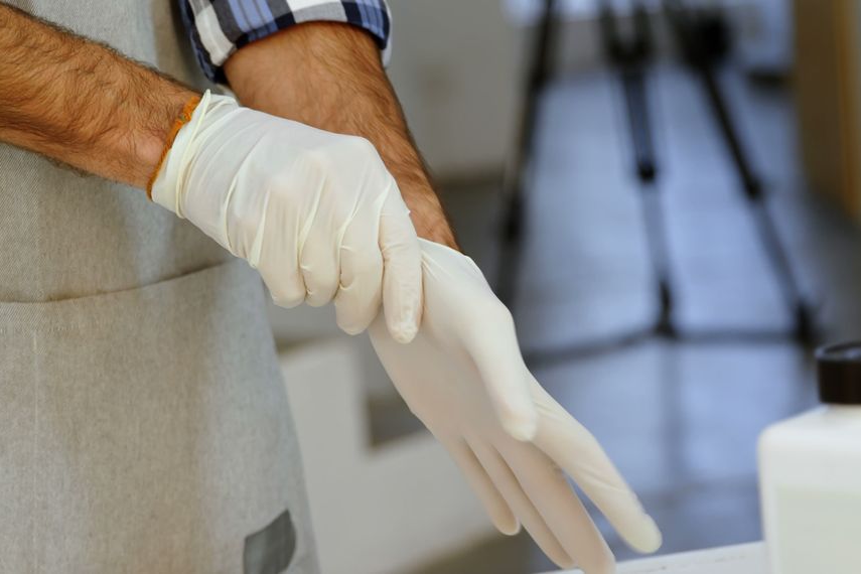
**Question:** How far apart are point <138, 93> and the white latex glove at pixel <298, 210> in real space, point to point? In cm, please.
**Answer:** About 13.3 cm.

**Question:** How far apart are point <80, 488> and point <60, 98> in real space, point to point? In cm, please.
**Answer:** About 25.5 cm.

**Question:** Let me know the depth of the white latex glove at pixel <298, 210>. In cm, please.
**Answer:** About 113.2 cm.

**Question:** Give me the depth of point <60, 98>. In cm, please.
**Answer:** About 117.4 cm.

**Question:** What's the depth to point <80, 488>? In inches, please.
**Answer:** About 49.8 in.

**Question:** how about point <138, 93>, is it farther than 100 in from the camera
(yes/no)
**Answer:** No.

